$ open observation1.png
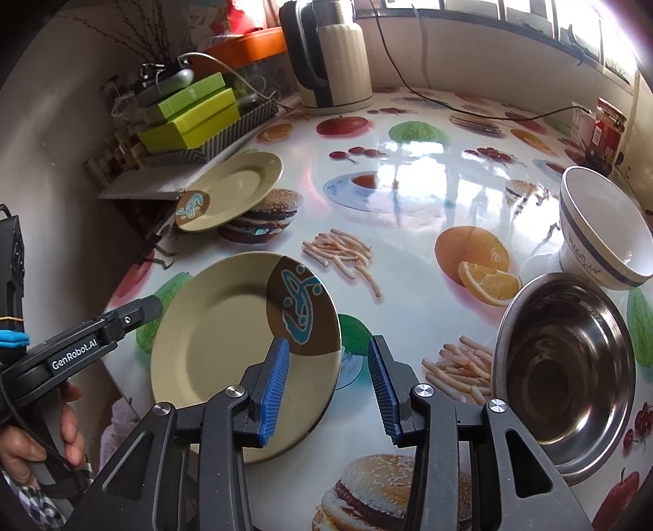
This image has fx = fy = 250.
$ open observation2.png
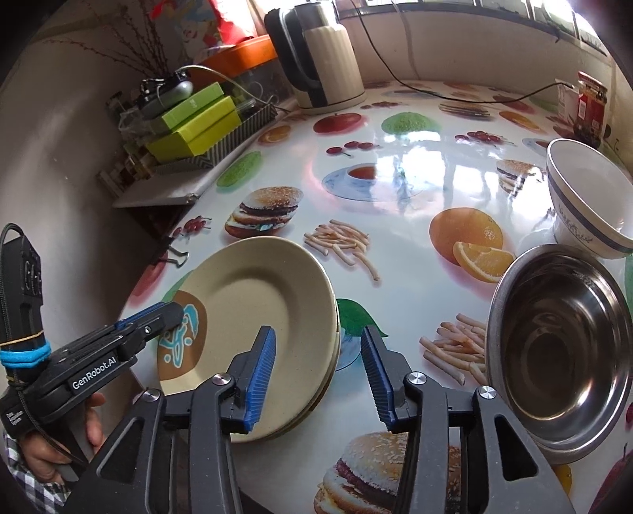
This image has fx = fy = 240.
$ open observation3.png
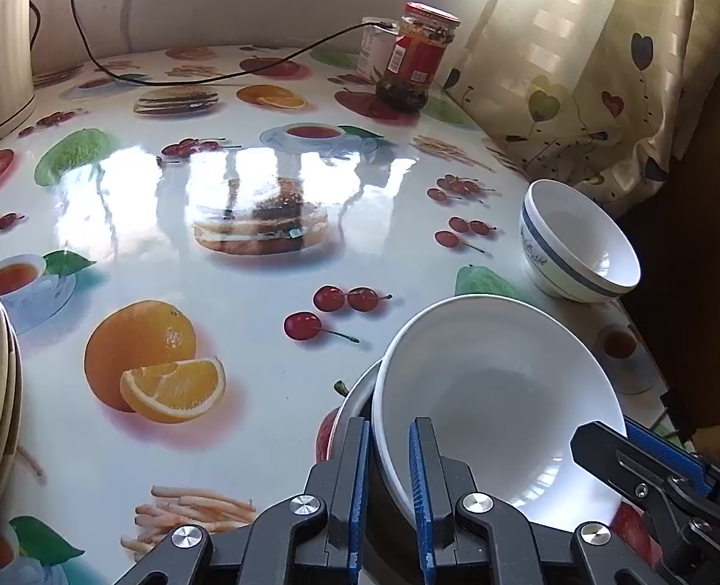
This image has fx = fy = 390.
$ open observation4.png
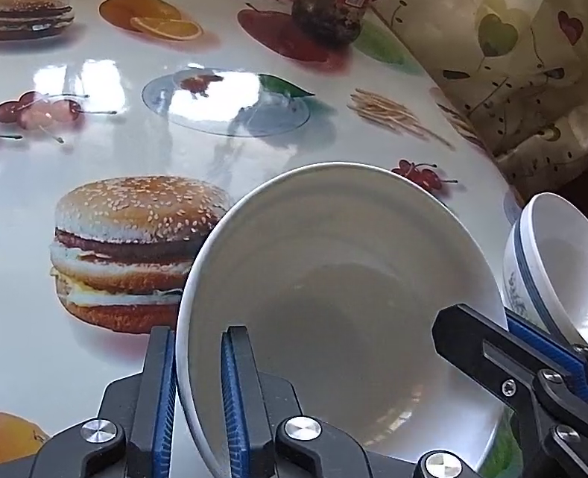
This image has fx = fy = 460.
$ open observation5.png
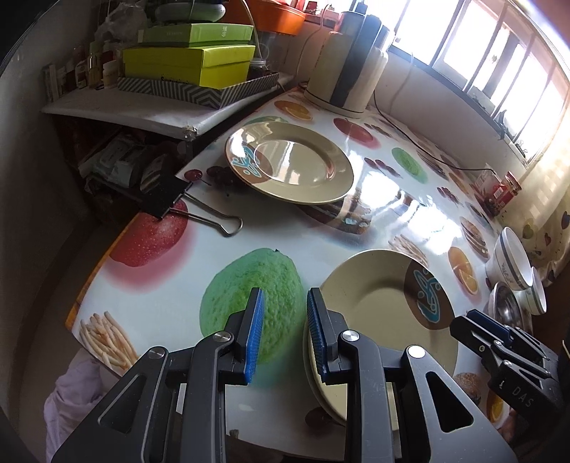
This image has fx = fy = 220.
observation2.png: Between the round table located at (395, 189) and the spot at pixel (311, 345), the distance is 16.8 centimeters.
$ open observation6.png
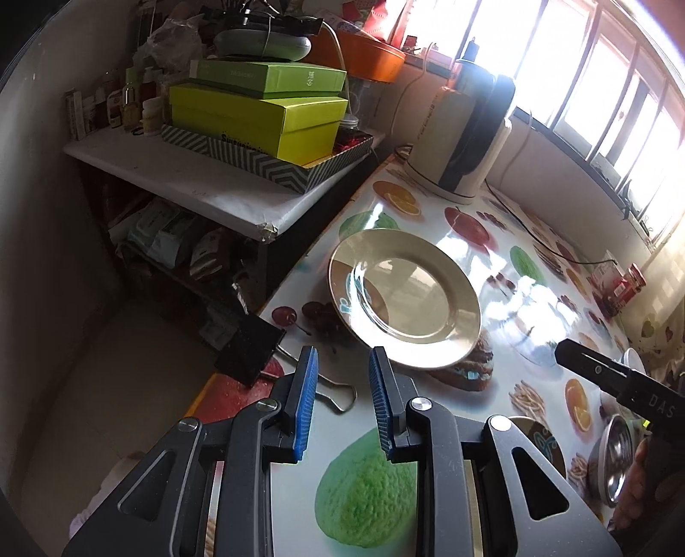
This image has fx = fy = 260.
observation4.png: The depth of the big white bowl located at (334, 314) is 16.1 centimeters.
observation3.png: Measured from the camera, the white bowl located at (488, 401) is 15.5 centimeters away.
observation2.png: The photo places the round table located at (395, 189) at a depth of 21.7 centimeters.
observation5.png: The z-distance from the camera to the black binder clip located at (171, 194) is 18.1 centimeters.
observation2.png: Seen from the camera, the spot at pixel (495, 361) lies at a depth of 8.2 centimeters.
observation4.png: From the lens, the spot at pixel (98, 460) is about 6.8 centimeters away.
